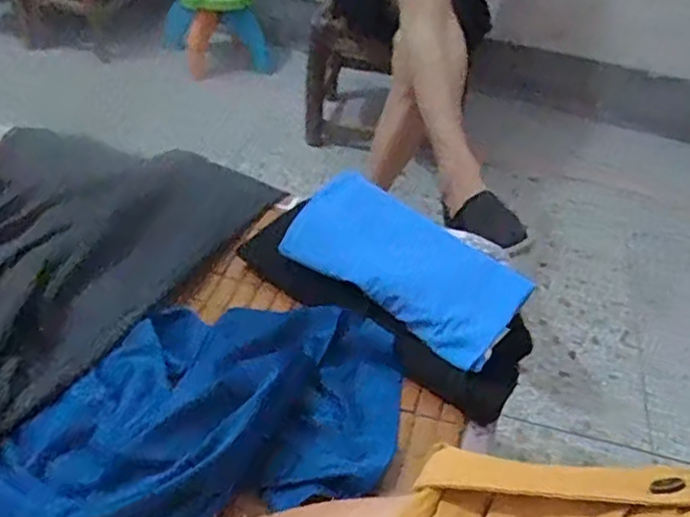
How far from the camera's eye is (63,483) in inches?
19.44

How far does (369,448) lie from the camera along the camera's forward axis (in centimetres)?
55.5

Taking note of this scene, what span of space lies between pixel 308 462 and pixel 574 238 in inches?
47.15

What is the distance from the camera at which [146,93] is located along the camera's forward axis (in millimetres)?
2122

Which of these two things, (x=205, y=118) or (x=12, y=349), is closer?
(x=12, y=349)

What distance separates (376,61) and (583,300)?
2.925 ft

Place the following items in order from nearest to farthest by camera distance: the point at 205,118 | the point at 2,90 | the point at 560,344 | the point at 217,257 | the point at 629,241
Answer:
1. the point at 217,257
2. the point at 560,344
3. the point at 629,241
4. the point at 205,118
5. the point at 2,90

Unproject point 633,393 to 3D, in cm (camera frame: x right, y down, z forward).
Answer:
(55.9, 26.3, 123.8)

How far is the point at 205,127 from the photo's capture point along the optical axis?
1.922 metres

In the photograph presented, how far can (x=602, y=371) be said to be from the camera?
1268 mm

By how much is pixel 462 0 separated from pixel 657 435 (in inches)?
41.65

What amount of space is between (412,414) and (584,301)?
932mm

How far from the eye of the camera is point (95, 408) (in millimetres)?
553

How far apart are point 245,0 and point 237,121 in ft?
1.128

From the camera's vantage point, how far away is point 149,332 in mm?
629

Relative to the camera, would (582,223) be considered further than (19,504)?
Yes

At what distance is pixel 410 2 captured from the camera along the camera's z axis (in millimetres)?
1142

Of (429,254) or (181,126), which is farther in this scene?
(181,126)

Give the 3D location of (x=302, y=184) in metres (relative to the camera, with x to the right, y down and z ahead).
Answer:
(-0.107, -0.192, 1.751)

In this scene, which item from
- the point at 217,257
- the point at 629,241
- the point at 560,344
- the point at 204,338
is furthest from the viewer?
the point at 629,241

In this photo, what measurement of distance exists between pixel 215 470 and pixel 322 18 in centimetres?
138.3

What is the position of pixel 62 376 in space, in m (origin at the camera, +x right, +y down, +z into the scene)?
(-0.232, 0.098, 0.574)

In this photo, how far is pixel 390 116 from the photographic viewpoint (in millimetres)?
1566
